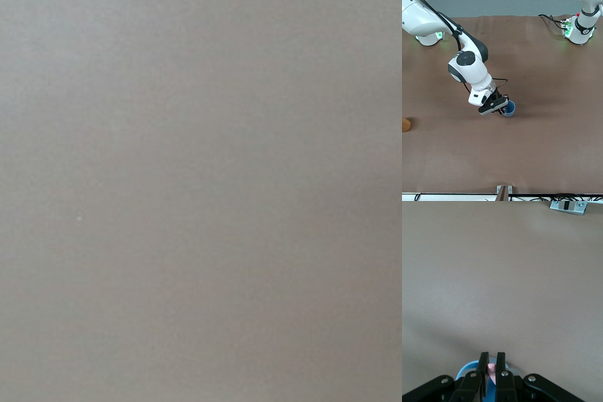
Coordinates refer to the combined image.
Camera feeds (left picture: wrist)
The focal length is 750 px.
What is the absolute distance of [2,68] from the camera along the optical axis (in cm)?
58.7

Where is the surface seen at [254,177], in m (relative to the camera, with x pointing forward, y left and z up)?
(0.594, -0.044, 0.019)

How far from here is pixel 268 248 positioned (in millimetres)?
607

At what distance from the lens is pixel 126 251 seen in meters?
0.61

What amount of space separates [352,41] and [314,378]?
0.920ft

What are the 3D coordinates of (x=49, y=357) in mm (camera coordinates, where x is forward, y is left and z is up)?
(637, 127, -130)

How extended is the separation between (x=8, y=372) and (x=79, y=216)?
0.494 feet

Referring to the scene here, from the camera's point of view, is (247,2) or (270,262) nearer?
(247,2)

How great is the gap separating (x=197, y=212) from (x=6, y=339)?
7.64 inches

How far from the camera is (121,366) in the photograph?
635 millimetres

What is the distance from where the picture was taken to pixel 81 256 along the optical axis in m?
0.62

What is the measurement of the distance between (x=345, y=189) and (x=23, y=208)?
0.26m

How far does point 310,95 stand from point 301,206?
3.53 inches

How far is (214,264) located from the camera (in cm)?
61.2

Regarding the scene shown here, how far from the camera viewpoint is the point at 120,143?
0.59 meters

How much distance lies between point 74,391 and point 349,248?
0.26 metres

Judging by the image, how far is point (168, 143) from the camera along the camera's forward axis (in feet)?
1.94

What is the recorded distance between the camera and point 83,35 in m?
0.58

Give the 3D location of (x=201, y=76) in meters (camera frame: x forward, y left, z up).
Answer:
(0.579, -0.001, 0.097)
